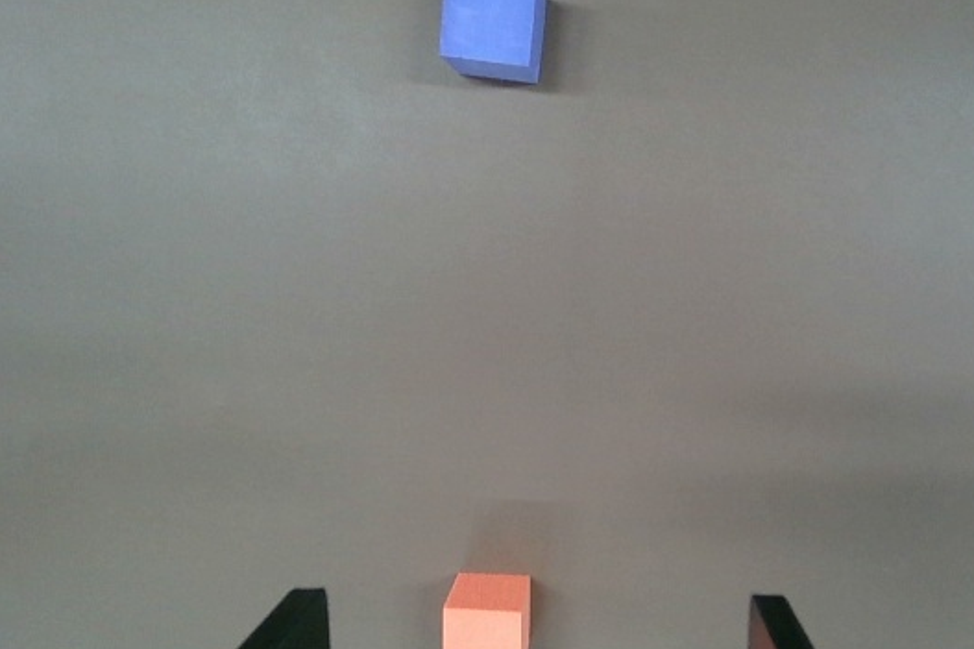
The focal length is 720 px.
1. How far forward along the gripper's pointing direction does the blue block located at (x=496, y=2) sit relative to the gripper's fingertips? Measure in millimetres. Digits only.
318
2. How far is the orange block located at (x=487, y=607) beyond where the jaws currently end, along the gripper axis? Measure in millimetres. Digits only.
354
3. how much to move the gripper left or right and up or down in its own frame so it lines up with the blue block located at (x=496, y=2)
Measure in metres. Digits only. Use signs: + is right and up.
-0.047, 0.243
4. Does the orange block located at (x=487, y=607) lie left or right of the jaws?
left
